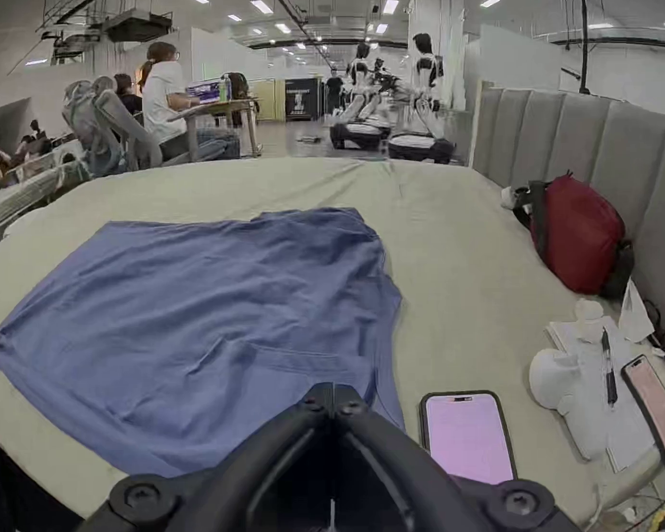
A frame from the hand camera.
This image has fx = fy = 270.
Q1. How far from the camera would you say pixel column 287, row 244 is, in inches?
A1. Close to 16.9 inches.

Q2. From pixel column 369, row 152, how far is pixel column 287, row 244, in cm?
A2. Just about 349.0 centimeters.

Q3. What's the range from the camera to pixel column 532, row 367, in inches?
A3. Depth: 8.9 inches.

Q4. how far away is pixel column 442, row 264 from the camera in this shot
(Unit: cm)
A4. About 41.2 centimeters.

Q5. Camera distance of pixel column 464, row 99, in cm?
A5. 273.5 centimeters from the camera.

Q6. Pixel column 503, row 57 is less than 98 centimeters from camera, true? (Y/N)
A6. N

